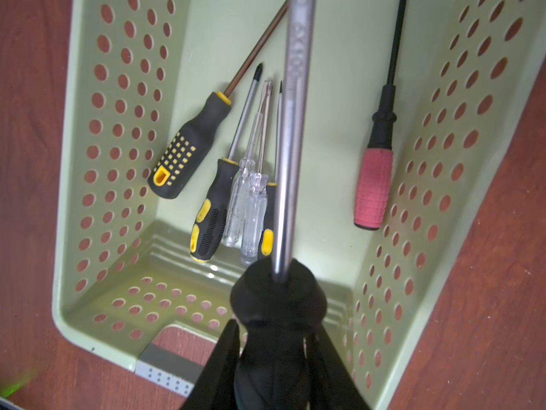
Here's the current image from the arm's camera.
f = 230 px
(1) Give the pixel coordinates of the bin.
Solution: (x=75, y=142)
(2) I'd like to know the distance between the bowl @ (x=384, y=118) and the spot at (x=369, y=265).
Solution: Not in frame.
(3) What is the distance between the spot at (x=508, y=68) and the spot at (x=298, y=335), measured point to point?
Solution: 0.131 m.
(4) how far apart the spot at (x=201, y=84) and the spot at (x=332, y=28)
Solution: 0.109 m.
